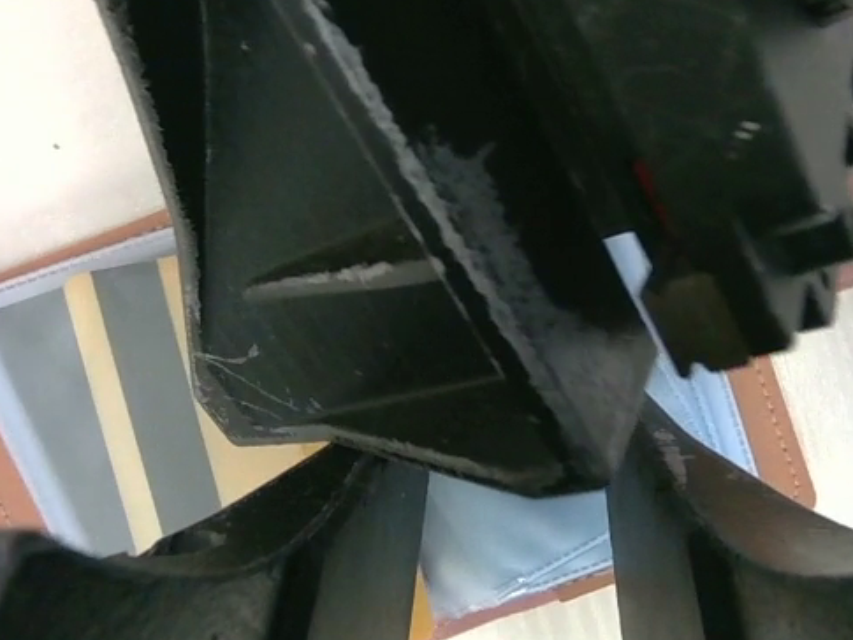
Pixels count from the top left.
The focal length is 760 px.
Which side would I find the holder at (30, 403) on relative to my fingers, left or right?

Left.

